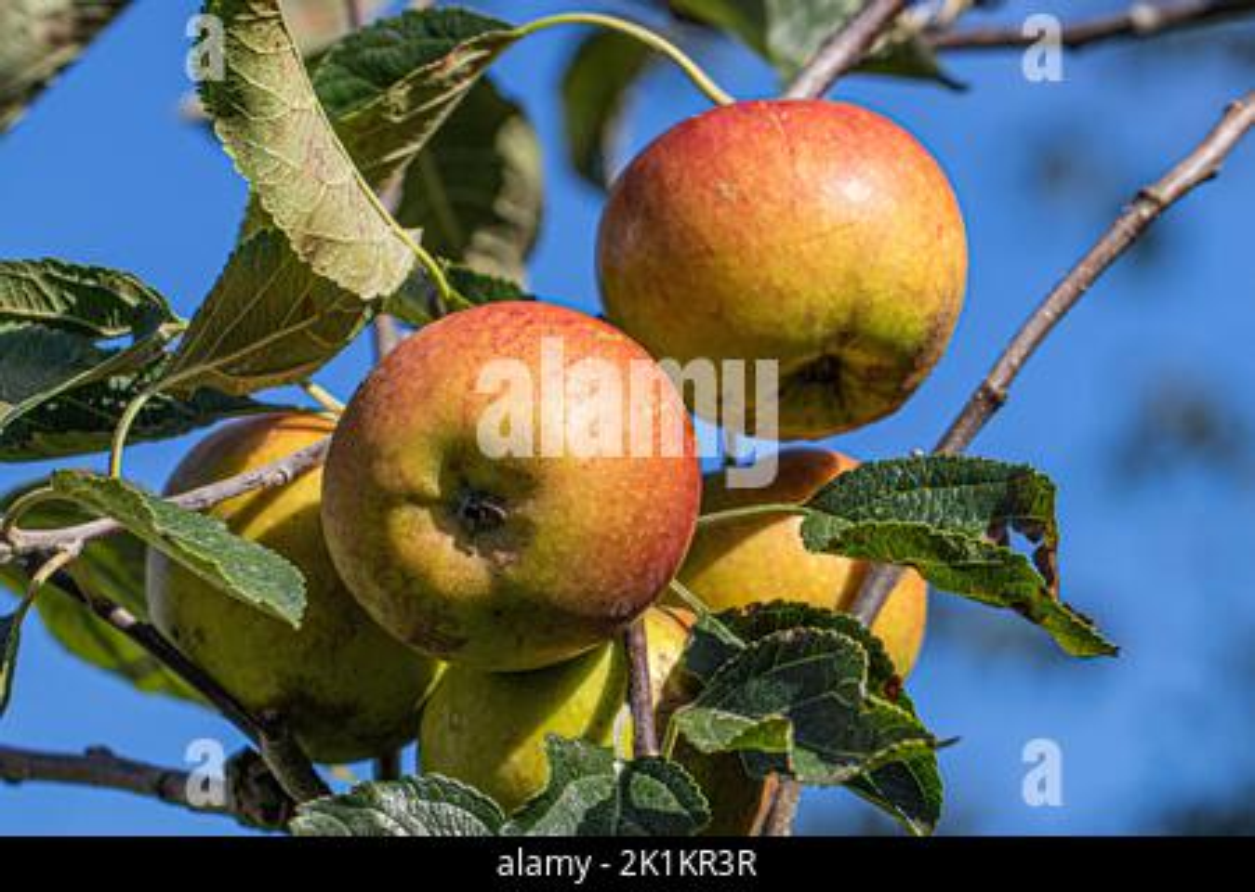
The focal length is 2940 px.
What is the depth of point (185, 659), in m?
0.604
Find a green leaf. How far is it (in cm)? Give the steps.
Pixel: (955, 533)
Edge pixels: (829, 483), (1116, 650)
Apparent span = sqrt((1116 - 829)^2 + (650 - 483)^2) = 332 px
Actual span: about 6.6 cm
Depth = focal length * actual span / apparent span = 2940 * 6.6 / 332 = 58.4 cm
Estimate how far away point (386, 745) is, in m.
0.628
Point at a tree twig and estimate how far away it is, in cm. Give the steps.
Pixel: (213, 695)
Edge pixels: (62, 572), (324, 793)
Apparent span = sqrt((324 - 62)^2 + (793 - 572)^2) = 343 px
Actual span: about 7.0 cm
Depth = focal length * actual span / apparent span = 2940 * 7.0 / 343 = 60.0 cm
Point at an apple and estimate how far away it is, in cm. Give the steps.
Pixel: (511, 486)
Edge pixels: (350, 586), (670, 386)
Apparent span = sqrt((670 - 350)^2 + (586 - 386)^2) = 377 px
Actual span: about 7.1 cm
Depth = focal length * actual span / apparent span = 2940 * 7.1 / 377 = 55.4 cm
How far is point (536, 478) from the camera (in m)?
0.549
